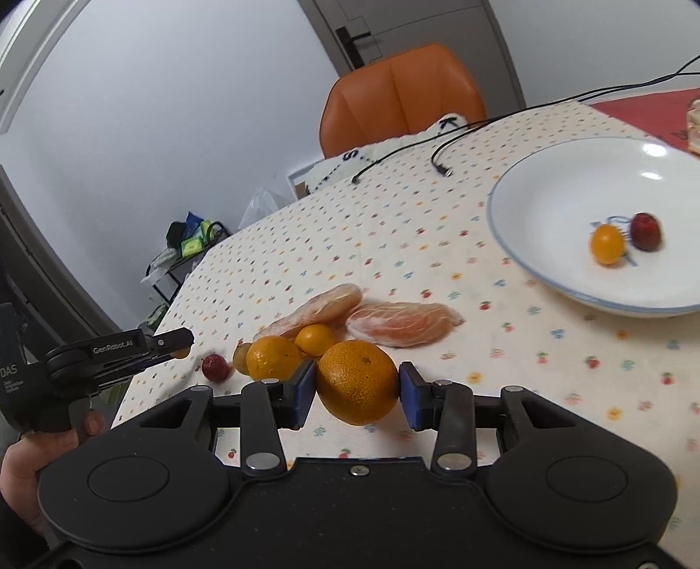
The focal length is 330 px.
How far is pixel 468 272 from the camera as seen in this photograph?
229 millimetres

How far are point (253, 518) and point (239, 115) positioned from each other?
5.982 feet

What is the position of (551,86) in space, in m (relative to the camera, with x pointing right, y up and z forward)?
(0.837, 0.894, 1.047)

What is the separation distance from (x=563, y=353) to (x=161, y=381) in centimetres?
37.2

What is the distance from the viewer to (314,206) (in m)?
0.47

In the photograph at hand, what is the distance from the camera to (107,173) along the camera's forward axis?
1564 millimetres

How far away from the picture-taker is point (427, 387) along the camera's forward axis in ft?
0.33

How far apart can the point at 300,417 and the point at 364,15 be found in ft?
5.64

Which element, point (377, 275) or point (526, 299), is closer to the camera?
point (526, 299)

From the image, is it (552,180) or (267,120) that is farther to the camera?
(267,120)

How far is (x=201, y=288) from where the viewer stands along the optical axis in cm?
44.7

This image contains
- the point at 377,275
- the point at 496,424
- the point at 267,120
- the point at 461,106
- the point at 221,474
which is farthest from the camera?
the point at 267,120

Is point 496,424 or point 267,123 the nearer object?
point 496,424

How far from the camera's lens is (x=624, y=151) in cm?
19.4

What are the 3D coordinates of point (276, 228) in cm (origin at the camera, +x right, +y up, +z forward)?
(-12.8, 9.3, 48.0)

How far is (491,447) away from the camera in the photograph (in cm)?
12.2

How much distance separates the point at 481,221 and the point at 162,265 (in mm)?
2011

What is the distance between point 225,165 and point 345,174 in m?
1.17

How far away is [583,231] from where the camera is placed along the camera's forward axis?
0.20m

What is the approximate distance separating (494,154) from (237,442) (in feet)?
1.33

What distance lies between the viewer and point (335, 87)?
2.735 ft

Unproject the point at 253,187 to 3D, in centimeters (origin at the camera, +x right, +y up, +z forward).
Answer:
(-60.6, 57.7, 172.6)

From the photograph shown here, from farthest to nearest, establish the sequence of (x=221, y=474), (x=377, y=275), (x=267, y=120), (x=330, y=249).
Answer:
(x=267, y=120), (x=330, y=249), (x=377, y=275), (x=221, y=474)
